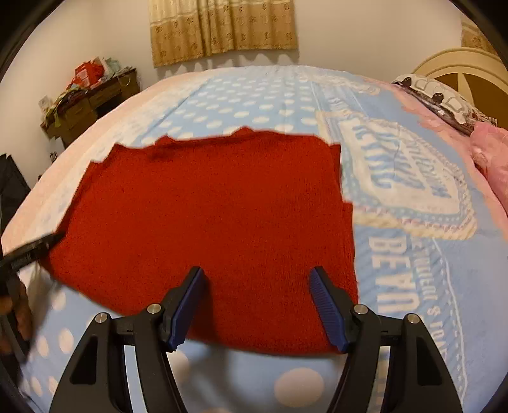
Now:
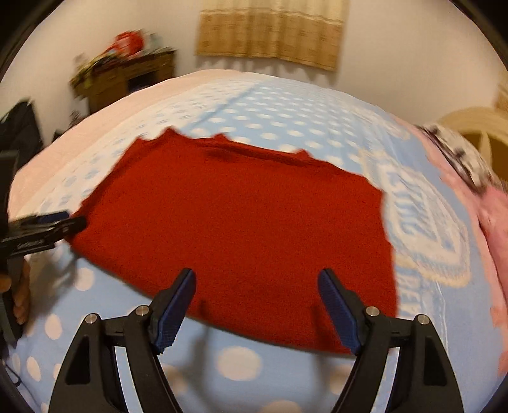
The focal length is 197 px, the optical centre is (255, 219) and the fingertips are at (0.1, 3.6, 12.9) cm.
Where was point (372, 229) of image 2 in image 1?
[326, 190]
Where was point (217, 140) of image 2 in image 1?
[159, 142]
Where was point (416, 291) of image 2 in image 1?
[402, 255]
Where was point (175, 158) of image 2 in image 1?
[124, 170]
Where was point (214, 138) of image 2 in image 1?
[158, 141]
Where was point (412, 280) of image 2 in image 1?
[397, 242]
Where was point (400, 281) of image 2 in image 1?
[377, 247]
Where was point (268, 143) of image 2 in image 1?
[213, 131]
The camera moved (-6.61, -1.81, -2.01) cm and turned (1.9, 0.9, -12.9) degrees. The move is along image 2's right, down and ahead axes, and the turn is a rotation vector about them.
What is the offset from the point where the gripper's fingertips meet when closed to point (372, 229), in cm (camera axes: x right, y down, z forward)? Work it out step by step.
In image 1: (326, 190)
Lens distortion: too large to triangulate
Depth by eye ≈ 19.5 cm
Right of the camera ≈ 13.3 cm
Down from the camera ≈ 1.2 cm
Offset = (right, down, depth) − fingertips = (13.3, 1.2, 19.5) − (0.1, 3.6, 12.9) = (13.2, -2.4, 6.6) cm
Between the fingers? no
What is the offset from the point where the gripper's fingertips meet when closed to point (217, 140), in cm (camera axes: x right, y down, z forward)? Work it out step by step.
In image 1: (159, 142)
Lens distortion: too large to triangulate
Depth by eye ≈ 30.0 cm
Right of the camera ≈ -6.4 cm
Down from the camera ≈ -13.0 cm
Offset = (right, down, depth) − fingertips = (-6.4, -13.0, 30.0) − (0.1, 3.6, 12.9) = (-6.5, -16.6, 17.1) cm
Between the fingers? no
